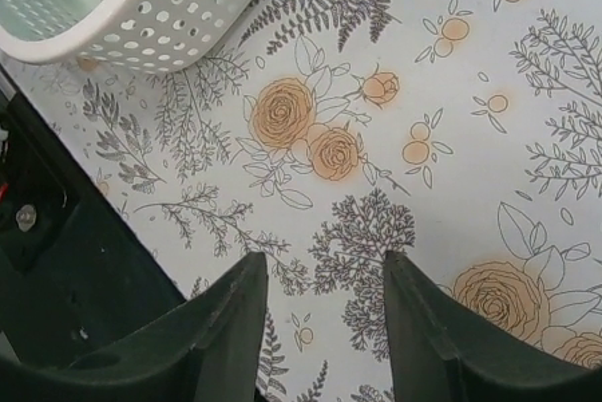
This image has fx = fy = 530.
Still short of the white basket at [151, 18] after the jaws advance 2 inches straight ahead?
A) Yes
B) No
A) Yes

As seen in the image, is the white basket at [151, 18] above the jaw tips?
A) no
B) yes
B) yes

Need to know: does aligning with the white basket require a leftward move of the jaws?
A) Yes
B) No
A) Yes

